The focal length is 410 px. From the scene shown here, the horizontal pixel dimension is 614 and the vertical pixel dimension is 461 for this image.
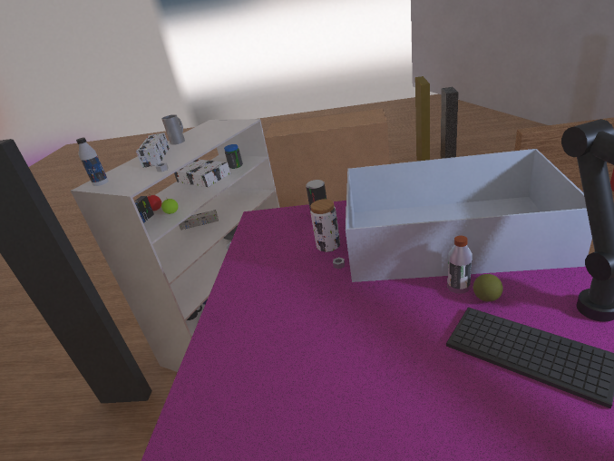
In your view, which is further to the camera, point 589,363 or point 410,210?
point 410,210

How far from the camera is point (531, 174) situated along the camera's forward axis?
1.32 m

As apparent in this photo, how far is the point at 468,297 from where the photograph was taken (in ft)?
3.29

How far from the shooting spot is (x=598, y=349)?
79.1cm

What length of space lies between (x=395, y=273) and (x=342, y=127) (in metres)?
1.96

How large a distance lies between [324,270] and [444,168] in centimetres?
53.8

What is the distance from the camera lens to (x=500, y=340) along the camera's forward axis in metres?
0.85

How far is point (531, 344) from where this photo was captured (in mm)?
828

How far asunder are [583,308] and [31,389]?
91.85 inches

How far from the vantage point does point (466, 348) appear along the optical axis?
852mm

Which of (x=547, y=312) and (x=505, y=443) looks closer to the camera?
(x=505, y=443)

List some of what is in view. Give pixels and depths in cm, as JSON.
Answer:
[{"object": "ball", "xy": [488, 288], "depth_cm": 94.1}, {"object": "jar", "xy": [325, 225], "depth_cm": 122.1}, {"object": "keyboard", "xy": [539, 355], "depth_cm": 80.3}, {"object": "bottle", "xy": [459, 266], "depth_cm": 97.6}]

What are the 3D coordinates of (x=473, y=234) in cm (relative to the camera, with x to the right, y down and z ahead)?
(41.8, 1.0, 101.3)

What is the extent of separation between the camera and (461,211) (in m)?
1.35

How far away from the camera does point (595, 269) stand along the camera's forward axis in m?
0.83

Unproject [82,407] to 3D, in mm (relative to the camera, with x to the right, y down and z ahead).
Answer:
(-1010, 801, 1863)

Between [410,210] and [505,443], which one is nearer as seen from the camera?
[505,443]

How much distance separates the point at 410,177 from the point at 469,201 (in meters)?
0.23
